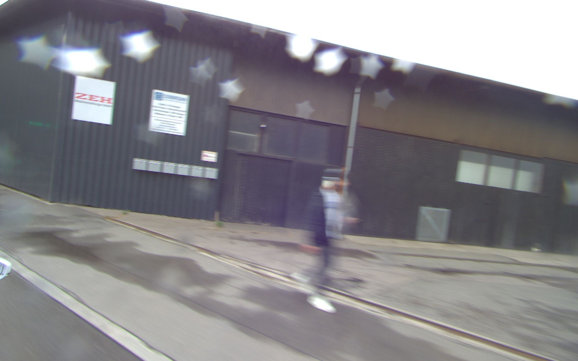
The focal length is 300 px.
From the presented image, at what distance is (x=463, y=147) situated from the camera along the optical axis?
11.5m

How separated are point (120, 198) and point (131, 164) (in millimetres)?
1039

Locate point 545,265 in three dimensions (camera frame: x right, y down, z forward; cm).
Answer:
(887, 258, 1031)

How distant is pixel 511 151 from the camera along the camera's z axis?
1206 cm

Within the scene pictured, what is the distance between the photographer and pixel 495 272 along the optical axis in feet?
27.4

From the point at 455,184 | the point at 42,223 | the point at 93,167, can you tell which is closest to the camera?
the point at 42,223

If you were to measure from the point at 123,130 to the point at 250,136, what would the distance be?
3.78 meters

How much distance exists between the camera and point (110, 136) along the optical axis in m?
8.77

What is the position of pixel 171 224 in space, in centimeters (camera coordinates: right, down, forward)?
(-337, 98, 843)

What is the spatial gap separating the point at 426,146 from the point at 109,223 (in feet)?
34.4

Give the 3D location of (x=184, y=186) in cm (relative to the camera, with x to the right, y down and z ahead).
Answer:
(-332, -5, 932)

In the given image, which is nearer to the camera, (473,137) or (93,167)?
(93,167)

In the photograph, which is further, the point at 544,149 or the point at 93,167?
the point at 544,149

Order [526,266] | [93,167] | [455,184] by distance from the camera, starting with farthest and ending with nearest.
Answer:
[455,184], [526,266], [93,167]

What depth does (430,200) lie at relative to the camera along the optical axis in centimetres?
1125

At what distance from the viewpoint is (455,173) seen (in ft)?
37.6

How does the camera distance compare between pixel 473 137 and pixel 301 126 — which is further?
pixel 473 137

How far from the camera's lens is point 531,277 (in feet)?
27.0

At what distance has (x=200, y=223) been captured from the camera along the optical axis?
9205mm

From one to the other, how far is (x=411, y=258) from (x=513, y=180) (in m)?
6.99

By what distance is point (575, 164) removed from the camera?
12822mm

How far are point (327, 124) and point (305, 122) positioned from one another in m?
0.79

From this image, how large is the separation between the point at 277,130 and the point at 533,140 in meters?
10.7
